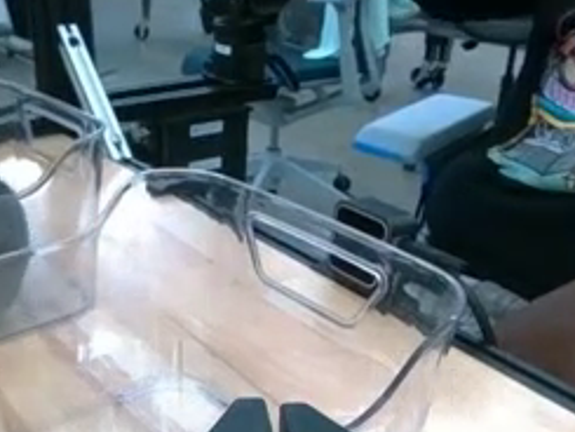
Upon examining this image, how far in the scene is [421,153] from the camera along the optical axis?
95.6 cm

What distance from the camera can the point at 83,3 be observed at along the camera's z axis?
774 millimetres

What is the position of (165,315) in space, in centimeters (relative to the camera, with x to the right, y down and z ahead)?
(-7.4, 6.1, 45.2)

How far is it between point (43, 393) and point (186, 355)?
3.24 inches

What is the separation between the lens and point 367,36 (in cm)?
282.1

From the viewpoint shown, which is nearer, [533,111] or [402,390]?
[402,390]

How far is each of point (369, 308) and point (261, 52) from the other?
54.5 cm

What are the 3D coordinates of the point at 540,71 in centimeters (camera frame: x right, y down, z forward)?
(25.7, -14.6, 83.6)

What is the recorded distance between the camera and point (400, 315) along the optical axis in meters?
0.462

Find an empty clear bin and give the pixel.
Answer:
[139,369]

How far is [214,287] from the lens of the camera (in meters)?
0.492

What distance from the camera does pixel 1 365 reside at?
391 mm

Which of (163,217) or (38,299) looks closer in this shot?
(38,299)

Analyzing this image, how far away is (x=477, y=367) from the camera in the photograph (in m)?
0.431

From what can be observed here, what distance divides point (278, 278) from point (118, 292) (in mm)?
105

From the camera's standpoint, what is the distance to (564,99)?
2.590 feet

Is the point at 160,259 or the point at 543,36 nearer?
the point at 160,259

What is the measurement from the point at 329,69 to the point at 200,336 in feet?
8.370
